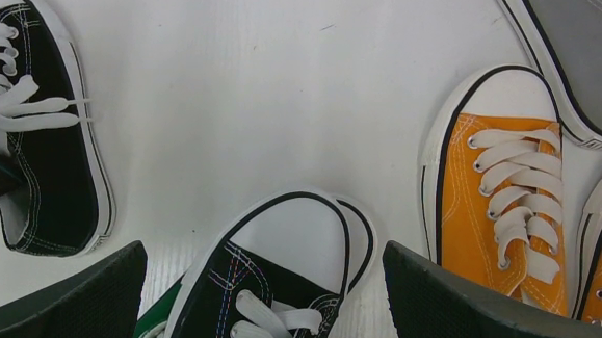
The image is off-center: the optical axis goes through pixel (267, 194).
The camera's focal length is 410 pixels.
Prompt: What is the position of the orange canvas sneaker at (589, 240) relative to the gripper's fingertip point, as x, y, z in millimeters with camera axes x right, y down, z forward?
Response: (224, 11, 129)

